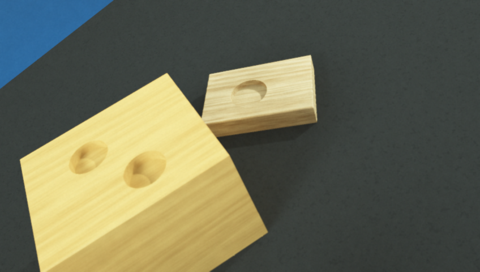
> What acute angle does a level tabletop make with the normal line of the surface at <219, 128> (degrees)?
0
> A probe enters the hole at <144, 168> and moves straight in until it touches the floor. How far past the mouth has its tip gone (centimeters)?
0.6
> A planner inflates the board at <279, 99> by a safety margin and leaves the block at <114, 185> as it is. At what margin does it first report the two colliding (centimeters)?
0.9
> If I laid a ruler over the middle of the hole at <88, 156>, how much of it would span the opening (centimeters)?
2.0
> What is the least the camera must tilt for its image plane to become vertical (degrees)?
45
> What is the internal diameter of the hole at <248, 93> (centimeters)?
2.4
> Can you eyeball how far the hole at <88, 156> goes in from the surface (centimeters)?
0.5
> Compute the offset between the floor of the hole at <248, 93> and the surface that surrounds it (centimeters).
0.4
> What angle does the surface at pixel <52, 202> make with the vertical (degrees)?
90
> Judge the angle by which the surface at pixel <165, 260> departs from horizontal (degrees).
90
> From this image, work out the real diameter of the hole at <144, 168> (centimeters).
2.0
